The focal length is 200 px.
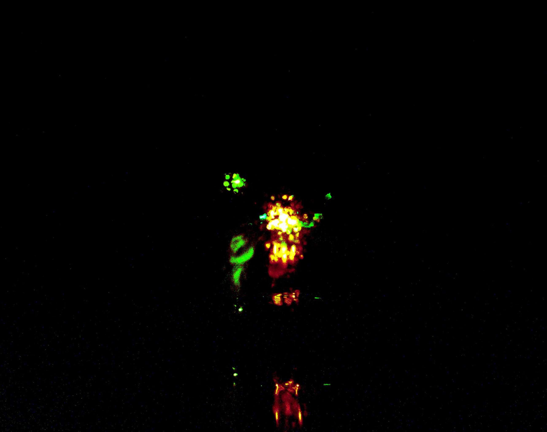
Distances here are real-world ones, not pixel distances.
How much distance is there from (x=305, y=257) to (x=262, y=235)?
8.22m

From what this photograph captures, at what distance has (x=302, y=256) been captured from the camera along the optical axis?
7539 millimetres

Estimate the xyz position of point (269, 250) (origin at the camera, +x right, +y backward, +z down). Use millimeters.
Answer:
(-350, -8857, 1523)

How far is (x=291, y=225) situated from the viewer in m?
15.6

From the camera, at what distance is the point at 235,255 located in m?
7.82

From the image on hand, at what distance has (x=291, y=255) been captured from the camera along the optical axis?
779 cm

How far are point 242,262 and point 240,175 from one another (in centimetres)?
2012

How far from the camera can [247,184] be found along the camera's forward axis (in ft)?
96.5

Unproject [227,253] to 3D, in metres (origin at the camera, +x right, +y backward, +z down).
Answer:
(-2.07, -8.46, 1.58)

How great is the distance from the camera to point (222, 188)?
2446 centimetres

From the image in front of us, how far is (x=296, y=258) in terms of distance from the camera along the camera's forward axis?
23.0 feet

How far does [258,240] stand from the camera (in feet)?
41.9

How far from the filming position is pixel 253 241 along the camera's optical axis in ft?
38.8

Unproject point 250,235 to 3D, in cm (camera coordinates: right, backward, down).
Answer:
(-213, -1639, 160)
